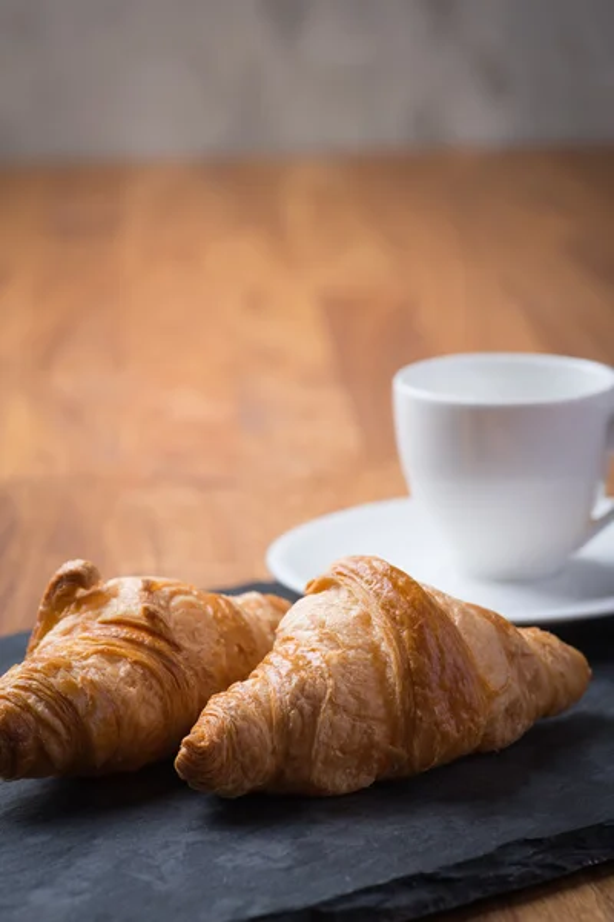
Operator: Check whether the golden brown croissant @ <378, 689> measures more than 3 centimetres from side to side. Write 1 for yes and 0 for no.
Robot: 1
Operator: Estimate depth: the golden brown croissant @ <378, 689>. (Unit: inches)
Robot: 26.4 inches
